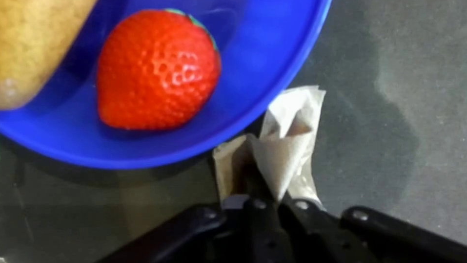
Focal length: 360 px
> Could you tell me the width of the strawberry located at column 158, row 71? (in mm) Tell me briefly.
43 mm
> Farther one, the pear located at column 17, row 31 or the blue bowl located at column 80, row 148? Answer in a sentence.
The blue bowl is farther.
